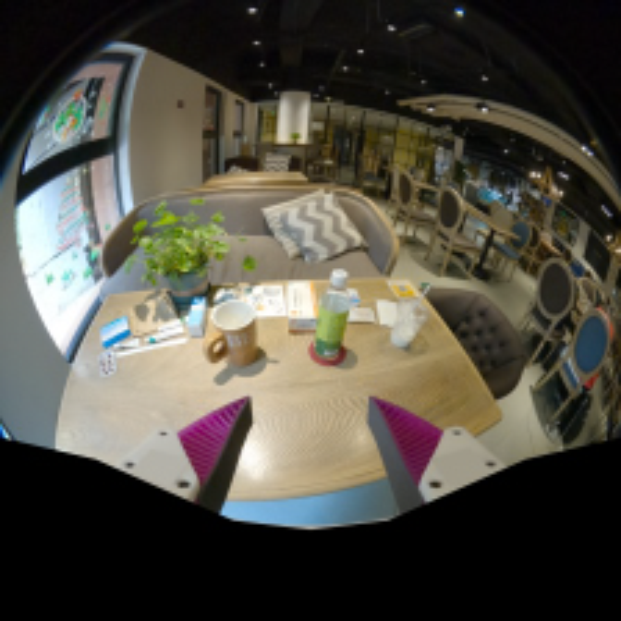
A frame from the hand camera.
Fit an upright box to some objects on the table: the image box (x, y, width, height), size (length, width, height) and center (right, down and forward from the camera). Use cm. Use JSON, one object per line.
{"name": "brown mug", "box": [202, 299, 56, 67], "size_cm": [12.1, 9.7, 12.7], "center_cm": [-16.2, 6.7, 49.8]}

